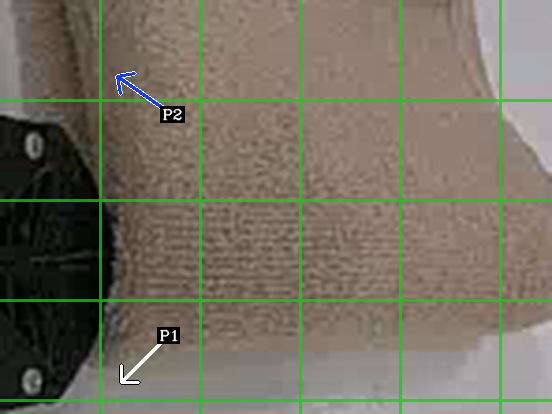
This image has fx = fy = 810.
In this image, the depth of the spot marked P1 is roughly 8.5 in.
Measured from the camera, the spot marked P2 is 8.8 in away.
